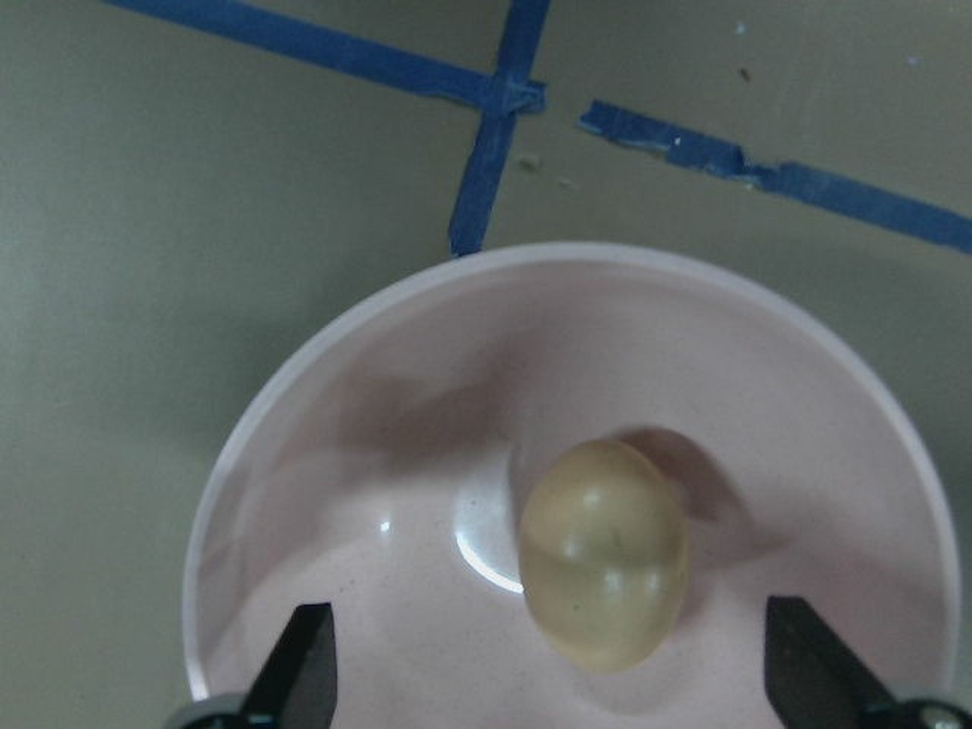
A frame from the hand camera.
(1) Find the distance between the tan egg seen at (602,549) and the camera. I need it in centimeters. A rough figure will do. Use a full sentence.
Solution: The depth of the tan egg seen at (602,549) is 16 cm.
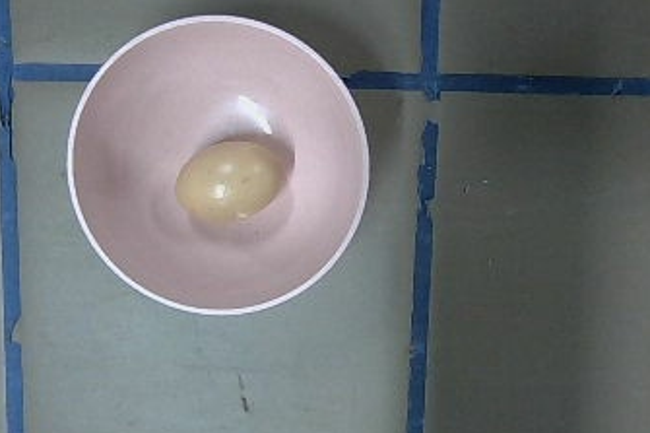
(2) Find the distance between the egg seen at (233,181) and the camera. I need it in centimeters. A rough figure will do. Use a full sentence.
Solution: The depth of the egg seen at (233,181) is 47 cm.
